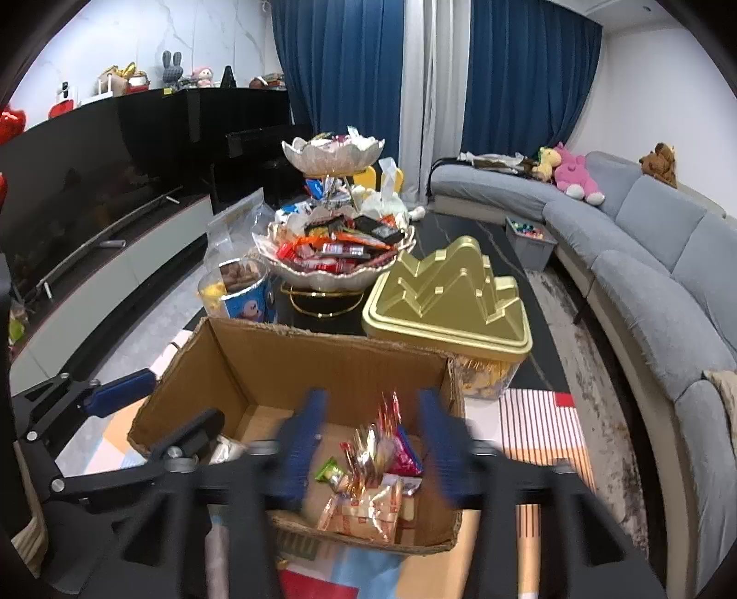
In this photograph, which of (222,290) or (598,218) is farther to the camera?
(598,218)

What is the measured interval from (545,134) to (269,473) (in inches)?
111.16

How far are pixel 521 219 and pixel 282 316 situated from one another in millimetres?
1668

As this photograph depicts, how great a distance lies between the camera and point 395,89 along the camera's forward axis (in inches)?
70.92

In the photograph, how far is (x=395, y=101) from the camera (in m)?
1.874

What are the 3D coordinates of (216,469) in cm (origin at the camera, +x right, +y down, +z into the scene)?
(-4.4, 4.3, 6.4)

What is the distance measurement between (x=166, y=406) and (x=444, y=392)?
23.8cm

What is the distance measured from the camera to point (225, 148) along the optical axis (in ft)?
4.003

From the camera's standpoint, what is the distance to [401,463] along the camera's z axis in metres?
0.255

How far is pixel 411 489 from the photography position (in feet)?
0.815

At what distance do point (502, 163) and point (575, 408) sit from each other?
6.109 ft

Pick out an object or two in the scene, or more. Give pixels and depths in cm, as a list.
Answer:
- crinkly gold-and-red snack bag [368, 497]: 21.4 cm

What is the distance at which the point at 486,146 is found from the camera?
201.6 centimetres

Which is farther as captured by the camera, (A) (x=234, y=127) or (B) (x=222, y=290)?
(A) (x=234, y=127)

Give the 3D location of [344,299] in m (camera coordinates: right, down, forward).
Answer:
(-0.052, -0.033, 0.520)

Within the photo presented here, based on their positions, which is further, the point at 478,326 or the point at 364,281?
the point at 364,281

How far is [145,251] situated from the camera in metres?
0.996

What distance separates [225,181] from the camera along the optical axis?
57.60 inches
